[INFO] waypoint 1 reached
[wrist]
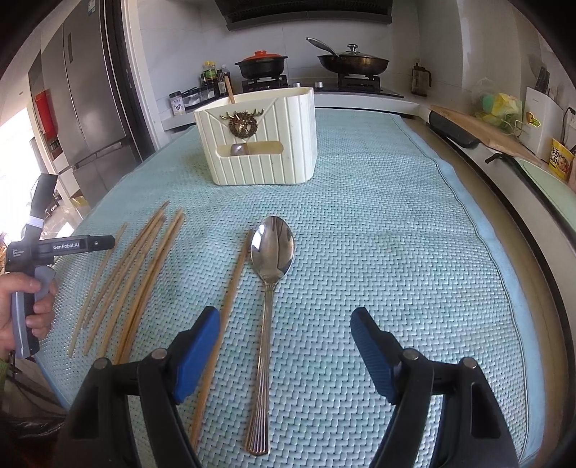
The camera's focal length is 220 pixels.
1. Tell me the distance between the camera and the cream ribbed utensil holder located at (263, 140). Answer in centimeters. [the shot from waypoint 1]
26.0 centimeters
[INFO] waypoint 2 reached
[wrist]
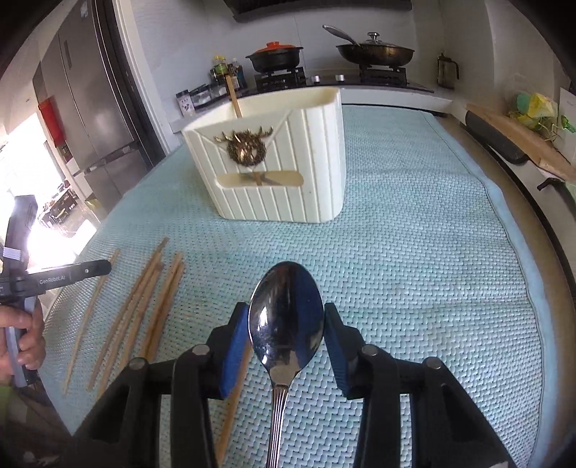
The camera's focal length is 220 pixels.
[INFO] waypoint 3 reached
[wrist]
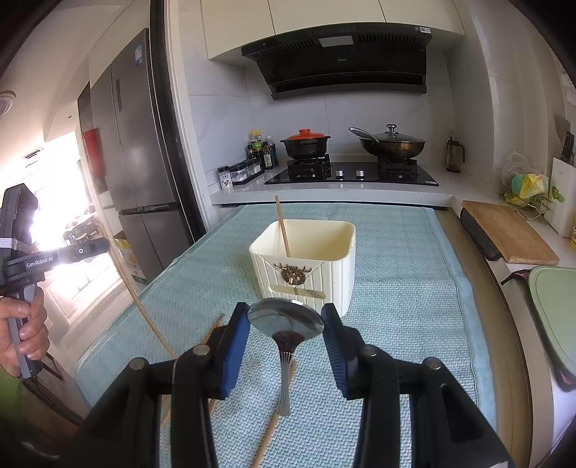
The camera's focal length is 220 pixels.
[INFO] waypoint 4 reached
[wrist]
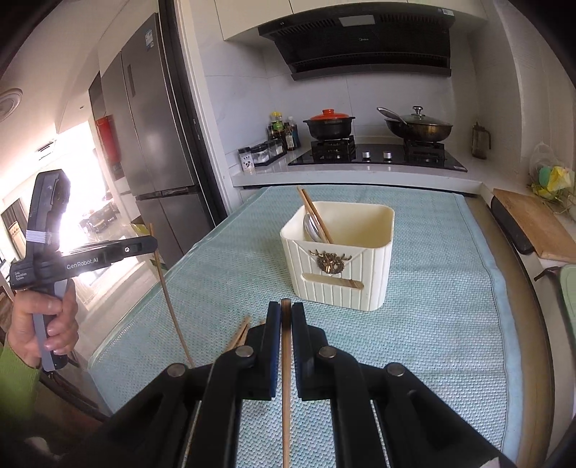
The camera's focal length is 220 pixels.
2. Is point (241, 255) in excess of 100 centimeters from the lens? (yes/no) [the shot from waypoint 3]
no
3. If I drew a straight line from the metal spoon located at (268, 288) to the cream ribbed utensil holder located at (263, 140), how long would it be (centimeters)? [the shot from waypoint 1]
18.8 centimeters
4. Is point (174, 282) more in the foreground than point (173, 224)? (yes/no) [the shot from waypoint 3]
yes
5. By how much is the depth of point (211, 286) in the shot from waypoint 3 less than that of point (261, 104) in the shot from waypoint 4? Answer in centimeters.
59.2 centimeters
